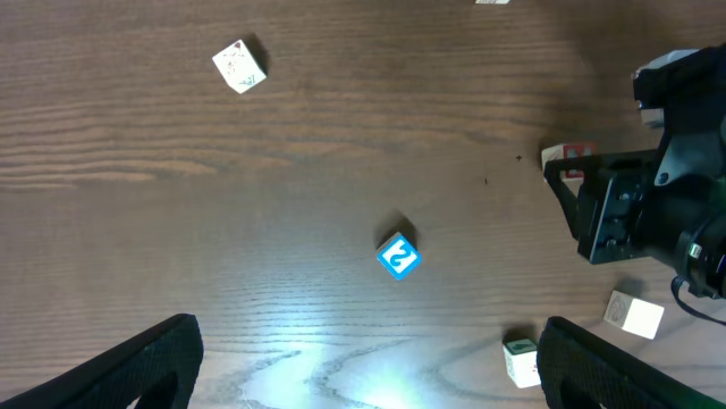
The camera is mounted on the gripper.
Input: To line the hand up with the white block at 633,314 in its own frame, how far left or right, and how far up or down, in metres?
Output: right by 0.241 metres, then down by 0.161 metres
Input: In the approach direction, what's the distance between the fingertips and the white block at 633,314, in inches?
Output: 7.2 inches
